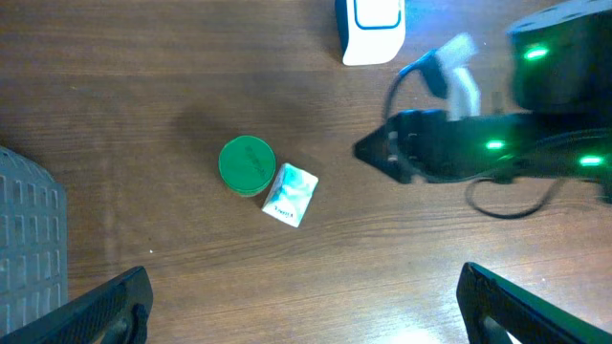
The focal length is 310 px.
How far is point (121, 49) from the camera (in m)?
0.433
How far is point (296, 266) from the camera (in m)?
0.437
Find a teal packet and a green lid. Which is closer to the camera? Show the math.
Teal packet: pixel (294, 185), depth ≈ 42.1 cm
Green lid: pixel (247, 161), depth ≈ 36.3 cm
Depths: 36.3 < 42.1
Closer: green lid
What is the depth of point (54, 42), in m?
0.417
